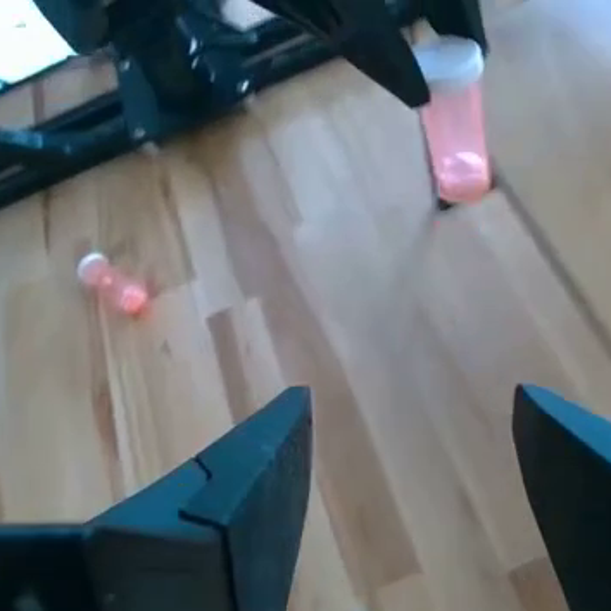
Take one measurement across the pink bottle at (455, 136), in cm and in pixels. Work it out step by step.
Real size ≈ 6.4 cm
Endpoints: (447, 36), (461, 203)
Apparent size = √((461 − 447)² + (203 − 36)²) = 168 px
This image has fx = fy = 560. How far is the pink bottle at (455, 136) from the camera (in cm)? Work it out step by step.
Depth = focal length × real size ÷ apparent size = 560 × 6.4 ÷ 168 = 21.3 cm
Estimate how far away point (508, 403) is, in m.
0.367
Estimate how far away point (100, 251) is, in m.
0.499
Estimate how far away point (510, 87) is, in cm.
29.0
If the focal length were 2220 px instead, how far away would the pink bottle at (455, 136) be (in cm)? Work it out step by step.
Depth = focal length × real size ÷ apparent size = 2220 × 6.4 ÷ 168 = 84.6 cm
